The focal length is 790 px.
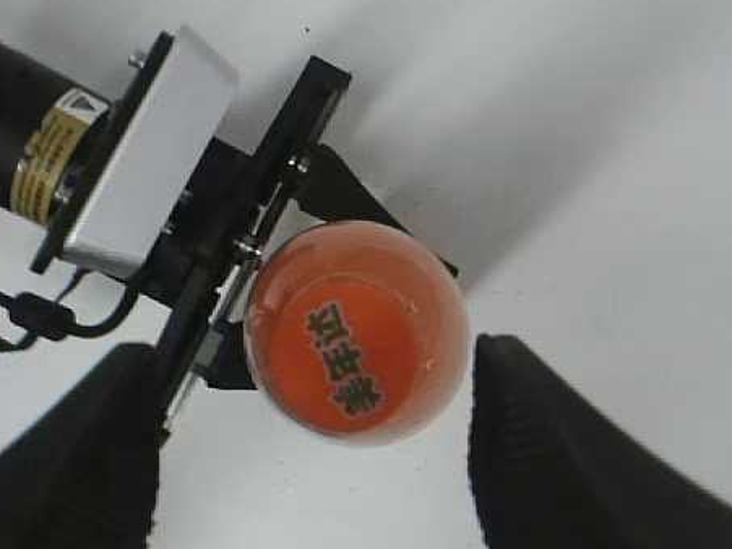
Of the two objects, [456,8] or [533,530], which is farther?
[456,8]

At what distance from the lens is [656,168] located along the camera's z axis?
381 mm

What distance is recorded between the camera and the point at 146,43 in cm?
39.2

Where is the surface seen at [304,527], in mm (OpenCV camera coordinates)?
(-30, 121, 390)

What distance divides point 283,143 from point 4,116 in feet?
0.329

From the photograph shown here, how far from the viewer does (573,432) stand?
3.61 inches

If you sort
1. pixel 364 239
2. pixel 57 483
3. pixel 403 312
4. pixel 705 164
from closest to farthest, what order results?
1. pixel 57 483
2. pixel 403 312
3. pixel 364 239
4. pixel 705 164

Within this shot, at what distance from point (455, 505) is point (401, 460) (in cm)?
3.2

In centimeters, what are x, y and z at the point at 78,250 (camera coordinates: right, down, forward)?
(-8.0, -0.7, 21.8)

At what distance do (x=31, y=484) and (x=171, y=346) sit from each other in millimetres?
214

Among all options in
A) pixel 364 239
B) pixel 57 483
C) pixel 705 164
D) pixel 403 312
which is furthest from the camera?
pixel 705 164

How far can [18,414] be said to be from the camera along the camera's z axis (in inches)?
15.56

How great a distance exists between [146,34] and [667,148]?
259 millimetres

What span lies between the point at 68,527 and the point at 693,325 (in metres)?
0.350

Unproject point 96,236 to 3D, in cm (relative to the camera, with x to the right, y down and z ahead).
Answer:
(-7.5, -1.1, 21.8)

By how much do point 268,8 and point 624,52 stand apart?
17.3 cm

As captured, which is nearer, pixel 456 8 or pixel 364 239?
pixel 364 239

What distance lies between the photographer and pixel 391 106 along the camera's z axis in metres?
0.386

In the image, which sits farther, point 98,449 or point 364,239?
point 364,239

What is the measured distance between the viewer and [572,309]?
0.383 m

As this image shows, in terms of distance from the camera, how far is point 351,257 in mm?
194

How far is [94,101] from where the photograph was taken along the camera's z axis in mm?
292

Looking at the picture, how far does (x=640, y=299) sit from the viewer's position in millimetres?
381
